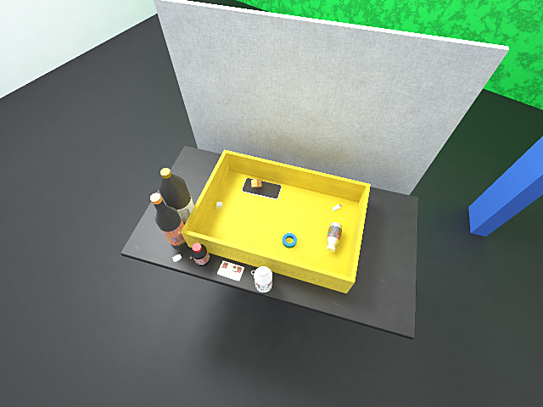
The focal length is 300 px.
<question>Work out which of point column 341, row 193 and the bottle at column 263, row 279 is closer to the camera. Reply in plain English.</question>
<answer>That would be the bottle at column 263, row 279.</answer>
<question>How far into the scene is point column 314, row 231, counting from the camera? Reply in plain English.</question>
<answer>I'd say 1166 millimetres.</answer>
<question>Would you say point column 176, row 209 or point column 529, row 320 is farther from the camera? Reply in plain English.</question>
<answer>It would be point column 529, row 320.</answer>
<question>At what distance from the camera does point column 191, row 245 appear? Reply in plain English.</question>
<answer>1113 millimetres, roughly.</answer>
